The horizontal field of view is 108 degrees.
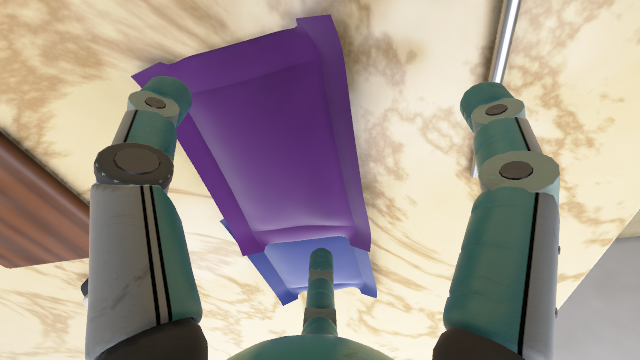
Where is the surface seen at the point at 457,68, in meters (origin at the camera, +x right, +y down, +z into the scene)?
(0.088, -0.072, 0.151)

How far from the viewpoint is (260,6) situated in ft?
0.443

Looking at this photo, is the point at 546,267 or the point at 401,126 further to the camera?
the point at 401,126

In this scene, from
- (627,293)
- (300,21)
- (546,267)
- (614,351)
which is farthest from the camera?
(627,293)

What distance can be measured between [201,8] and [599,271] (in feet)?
6.745

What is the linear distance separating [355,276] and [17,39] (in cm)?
34.8

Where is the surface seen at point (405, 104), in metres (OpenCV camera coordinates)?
(0.061, -0.054, 0.167)

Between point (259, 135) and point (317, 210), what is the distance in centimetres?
7.8

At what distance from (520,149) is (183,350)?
0.098m

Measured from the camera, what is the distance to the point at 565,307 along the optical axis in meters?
1.202

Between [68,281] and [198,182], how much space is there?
0.334 m

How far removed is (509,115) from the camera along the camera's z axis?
0.269 ft

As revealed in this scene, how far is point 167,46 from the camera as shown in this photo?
0.150 m

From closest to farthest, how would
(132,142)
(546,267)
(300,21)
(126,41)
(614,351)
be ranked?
(546,267) < (132,142) < (300,21) < (126,41) < (614,351)

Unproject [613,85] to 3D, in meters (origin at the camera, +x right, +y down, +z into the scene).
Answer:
(0.191, -0.062, 0.153)

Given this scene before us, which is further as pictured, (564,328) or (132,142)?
(564,328)

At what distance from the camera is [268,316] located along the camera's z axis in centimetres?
40.4

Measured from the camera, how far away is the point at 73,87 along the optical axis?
0.169 m

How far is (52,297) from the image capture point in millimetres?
393

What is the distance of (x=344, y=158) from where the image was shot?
17.4cm

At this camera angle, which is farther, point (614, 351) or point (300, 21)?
point (614, 351)

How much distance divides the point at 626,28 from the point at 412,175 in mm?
144

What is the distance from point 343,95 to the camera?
0.146m
